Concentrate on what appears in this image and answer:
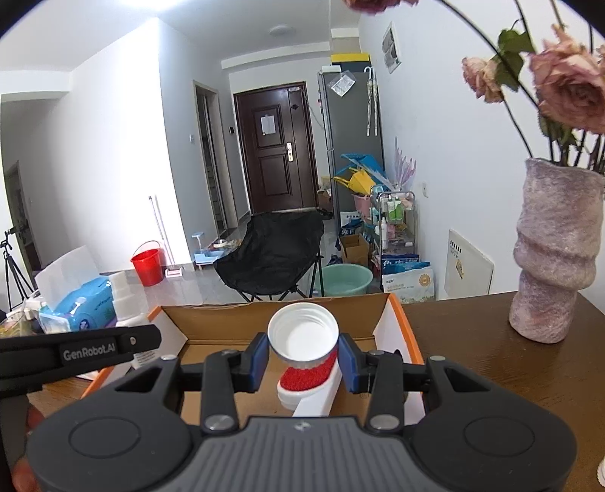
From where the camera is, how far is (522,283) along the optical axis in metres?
0.31

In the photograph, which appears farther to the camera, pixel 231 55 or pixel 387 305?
pixel 231 55

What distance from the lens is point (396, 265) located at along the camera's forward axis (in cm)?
160.6

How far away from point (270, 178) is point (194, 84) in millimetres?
2042

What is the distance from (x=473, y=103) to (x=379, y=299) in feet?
3.10

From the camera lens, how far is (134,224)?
248.3 cm

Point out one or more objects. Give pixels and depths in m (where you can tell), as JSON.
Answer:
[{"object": "white ribbed plastic cap", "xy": [303, 337], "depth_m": 0.148}, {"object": "ribbed mauve ceramic vase", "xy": [556, 257]}]

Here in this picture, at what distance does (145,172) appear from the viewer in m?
2.26

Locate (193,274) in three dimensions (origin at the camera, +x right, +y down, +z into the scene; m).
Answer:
(-1.093, 0.017, 2.622)

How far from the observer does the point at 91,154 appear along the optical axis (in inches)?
85.28

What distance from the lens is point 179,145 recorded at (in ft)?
7.83

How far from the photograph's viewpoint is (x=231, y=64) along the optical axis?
10.985 feet

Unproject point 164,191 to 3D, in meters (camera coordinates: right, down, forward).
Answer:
(-1.317, -0.766, 2.342)

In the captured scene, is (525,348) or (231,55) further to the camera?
(231,55)

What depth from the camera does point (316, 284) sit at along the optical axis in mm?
1652

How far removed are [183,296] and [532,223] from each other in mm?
2395

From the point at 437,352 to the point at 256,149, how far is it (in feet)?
14.66

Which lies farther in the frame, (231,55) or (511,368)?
(231,55)
